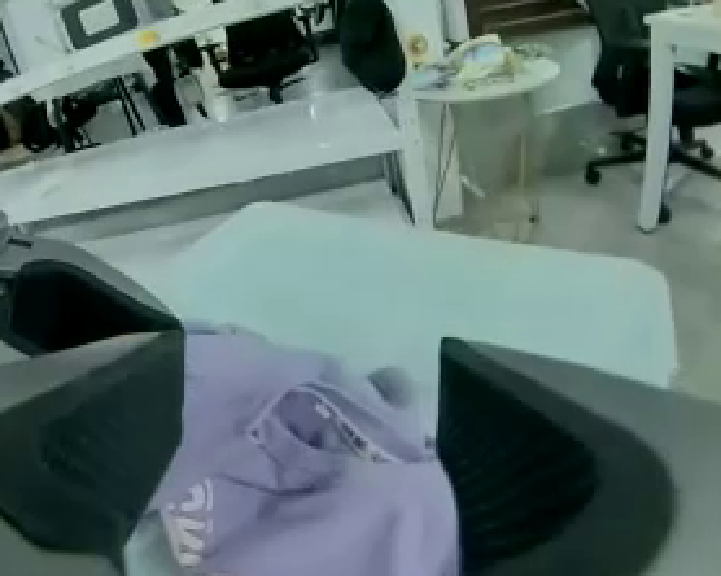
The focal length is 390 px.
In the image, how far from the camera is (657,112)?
103.1 cm

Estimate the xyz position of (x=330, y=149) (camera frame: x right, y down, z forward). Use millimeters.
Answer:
(-74, -356, 970)

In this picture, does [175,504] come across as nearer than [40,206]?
Yes

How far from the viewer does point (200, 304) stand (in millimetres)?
498

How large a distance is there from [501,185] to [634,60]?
2.571 feet

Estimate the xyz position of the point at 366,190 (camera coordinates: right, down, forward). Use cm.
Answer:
(3.2, -40.5, 162.8)

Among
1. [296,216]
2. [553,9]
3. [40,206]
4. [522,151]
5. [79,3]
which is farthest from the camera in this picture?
[553,9]

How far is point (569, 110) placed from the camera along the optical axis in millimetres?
1590

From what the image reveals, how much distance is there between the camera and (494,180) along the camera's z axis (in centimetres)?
174.8

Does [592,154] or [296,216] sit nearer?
[296,216]

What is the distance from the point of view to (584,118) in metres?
1.613

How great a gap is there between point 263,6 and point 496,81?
0.639m

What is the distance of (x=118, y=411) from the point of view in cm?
7.1

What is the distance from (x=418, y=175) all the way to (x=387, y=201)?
512 millimetres

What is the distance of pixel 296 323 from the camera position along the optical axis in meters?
0.450

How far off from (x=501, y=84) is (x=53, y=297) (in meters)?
1.056

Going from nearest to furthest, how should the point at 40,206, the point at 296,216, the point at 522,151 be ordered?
1. the point at 296,216
2. the point at 40,206
3. the point at 522,151

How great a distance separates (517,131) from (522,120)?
5.4 cm

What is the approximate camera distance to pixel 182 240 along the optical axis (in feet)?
5.248

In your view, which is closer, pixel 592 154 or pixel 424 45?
pixel 424 45

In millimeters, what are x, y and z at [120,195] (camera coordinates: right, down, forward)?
(-693, -231, 988)

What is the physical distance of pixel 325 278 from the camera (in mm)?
497

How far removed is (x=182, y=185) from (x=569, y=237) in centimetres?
135.3
